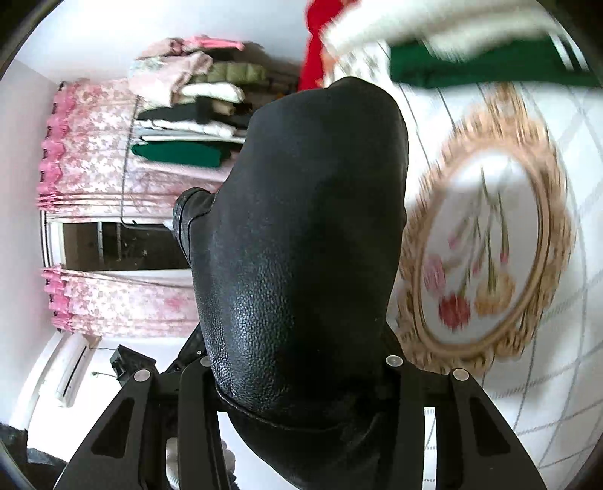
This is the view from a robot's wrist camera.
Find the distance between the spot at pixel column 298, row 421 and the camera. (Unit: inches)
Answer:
about 2.4 in
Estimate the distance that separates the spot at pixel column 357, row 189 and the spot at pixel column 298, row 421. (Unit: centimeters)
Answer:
about 7.6 cm
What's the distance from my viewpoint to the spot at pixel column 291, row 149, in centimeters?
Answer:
about 6.5 cm
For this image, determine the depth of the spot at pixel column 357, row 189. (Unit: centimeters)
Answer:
about 6.5 cm
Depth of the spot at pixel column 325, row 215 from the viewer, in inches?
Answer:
about 2.5 in
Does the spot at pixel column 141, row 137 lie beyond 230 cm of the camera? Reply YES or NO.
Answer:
NO
